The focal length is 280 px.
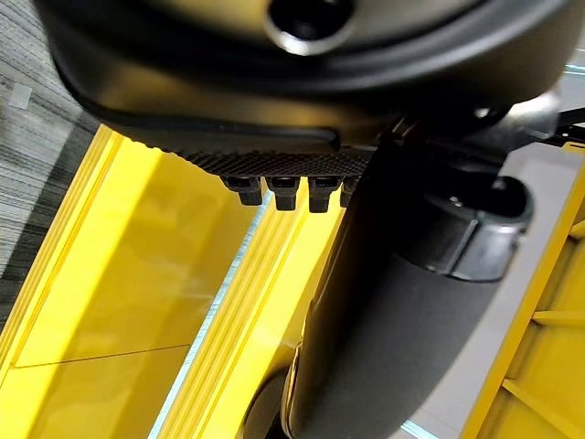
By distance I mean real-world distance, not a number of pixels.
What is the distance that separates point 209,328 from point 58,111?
0.580m

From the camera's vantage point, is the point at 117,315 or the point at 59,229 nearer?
the point at 59,229

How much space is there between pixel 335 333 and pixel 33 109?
29.75 inches

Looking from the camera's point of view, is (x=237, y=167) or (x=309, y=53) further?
(x=237, y=167)

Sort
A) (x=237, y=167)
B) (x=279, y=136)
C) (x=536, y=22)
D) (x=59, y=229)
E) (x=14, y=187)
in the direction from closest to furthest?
(x=536, y=22) → (x=279, y=136) → (x=237, y=167) → (x=59, y=229) → (x=14, y=187)

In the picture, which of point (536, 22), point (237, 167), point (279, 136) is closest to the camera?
point (536, 22)

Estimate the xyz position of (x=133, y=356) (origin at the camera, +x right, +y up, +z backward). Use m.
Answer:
(-0.441, -0.311, -0.708)

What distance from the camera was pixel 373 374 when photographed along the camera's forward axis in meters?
0.068

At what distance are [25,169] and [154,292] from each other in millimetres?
362

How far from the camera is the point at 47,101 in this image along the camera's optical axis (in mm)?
539

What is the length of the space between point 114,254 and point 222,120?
2.060 ft

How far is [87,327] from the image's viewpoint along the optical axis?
57.5 centimetres

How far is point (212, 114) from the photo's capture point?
2.21 inches

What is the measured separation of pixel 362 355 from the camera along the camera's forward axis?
0.218 feet

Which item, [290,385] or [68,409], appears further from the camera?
[68,409]

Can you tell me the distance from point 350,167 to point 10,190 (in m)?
0.760

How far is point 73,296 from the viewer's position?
52.7 cm

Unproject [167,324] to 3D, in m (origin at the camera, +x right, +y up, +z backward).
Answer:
(-0.383, -0.249, -0.765)

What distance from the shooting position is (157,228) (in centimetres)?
61.8

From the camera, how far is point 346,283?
6.3 centimetres

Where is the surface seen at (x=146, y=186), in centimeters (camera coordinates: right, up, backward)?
(-32.4, 9.6, -56.0)

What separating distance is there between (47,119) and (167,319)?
53.0 cm

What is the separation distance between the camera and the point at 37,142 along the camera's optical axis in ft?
1.810
